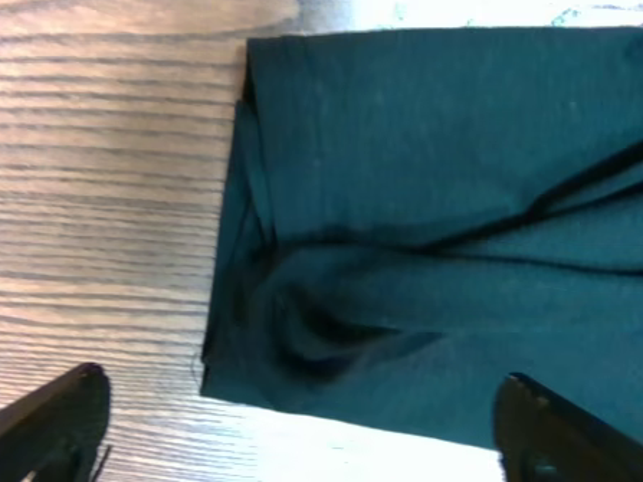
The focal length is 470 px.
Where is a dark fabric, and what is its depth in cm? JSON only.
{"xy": [494, 216], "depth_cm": 18.6}
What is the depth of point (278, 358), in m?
0.203
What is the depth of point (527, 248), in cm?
18.3
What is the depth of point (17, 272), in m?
0.208
